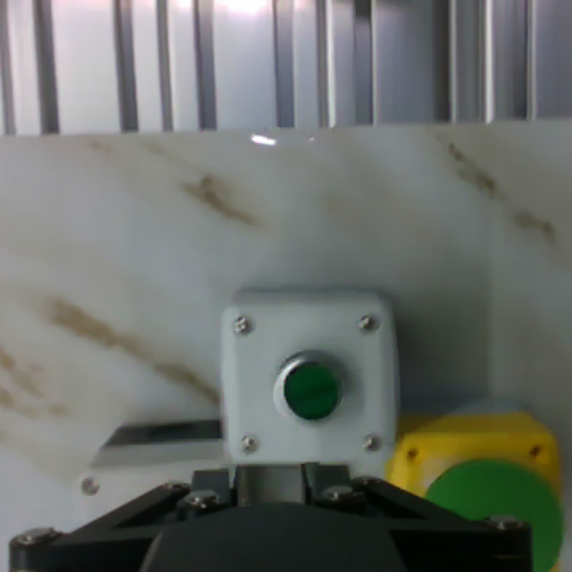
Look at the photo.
Q: Verify: width of the small green button located at (313, 380) > 0.01 meters?
A: yes
